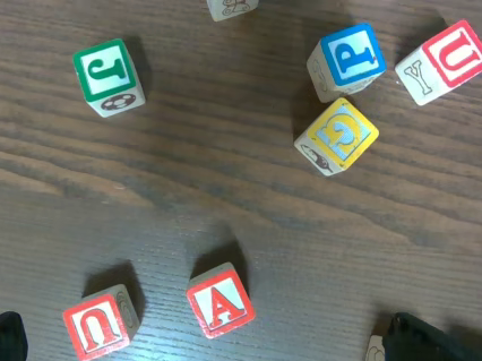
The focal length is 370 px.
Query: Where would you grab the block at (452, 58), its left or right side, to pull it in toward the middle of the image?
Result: left
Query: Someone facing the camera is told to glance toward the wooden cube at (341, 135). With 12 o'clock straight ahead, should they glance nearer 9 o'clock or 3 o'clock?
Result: 9 o'clock
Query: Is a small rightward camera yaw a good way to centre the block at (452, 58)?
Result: yes
